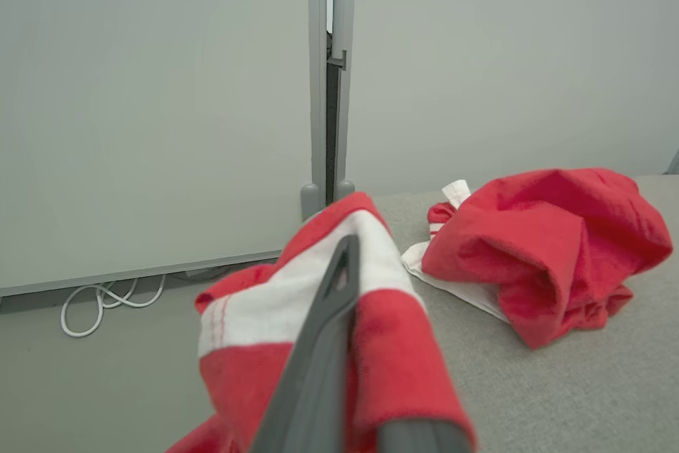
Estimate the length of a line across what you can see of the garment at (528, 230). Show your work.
Actual size ≈ 17.5 cm
Opposite edges: (452, 183), (632, 295)
Apparent size = sqrt((632 - 452)^2 + (295 - 183)^2) = 212 px
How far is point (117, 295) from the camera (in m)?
0.75
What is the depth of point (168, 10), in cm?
51.0
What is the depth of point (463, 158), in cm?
82.3
